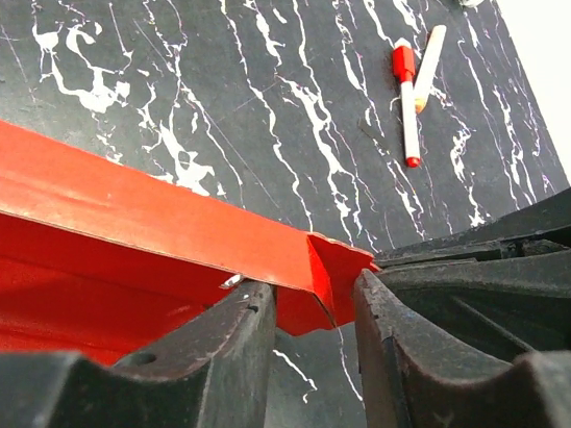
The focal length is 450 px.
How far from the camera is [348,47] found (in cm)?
33.1

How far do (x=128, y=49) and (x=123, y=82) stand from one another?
0.063 feet

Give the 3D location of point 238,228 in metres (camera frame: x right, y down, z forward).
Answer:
(-0.013, 0.004, 0.127)

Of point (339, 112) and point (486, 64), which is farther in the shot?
point (486, 64)

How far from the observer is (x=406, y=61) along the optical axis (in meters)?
0.354

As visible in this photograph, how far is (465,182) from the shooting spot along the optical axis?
14.75 inches

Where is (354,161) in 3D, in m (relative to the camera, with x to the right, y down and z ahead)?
(0.046, -0.034, 0.295)

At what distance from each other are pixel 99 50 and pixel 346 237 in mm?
160

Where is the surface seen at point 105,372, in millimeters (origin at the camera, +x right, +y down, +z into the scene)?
(-16, 14, 41)

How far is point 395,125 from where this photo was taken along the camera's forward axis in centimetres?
33.7

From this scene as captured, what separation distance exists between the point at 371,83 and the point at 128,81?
0.184 meters

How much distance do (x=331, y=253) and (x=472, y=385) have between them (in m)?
0.103

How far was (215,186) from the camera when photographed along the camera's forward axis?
0.226 m

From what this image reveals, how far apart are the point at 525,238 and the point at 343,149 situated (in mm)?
164

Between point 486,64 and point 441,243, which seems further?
point 486,64

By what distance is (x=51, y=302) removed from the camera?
0.426 ft

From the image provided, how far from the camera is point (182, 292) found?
5.06 inches

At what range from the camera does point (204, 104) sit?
0.781 feet

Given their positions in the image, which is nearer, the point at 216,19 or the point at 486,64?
the point at 216,19

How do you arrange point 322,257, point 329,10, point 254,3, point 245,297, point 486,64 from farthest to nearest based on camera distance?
point 486,64 → point 329,10 → point 254,3 → point 322,257 → point 245,297

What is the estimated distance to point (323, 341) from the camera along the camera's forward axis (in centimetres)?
23.5

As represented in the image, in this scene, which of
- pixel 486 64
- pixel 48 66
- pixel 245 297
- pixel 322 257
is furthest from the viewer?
pixel 486 64
